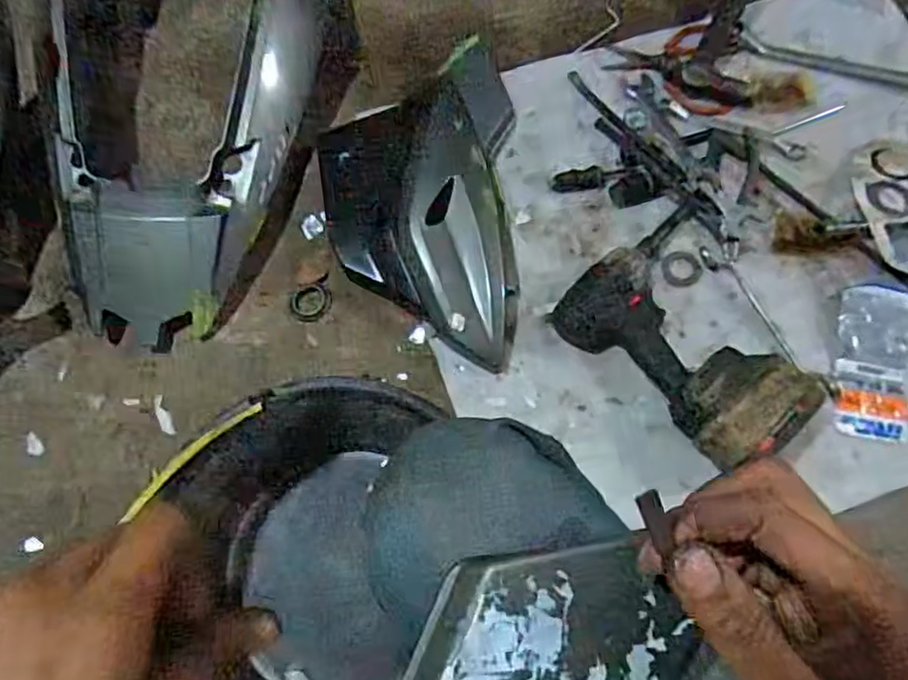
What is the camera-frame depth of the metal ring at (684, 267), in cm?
76.0
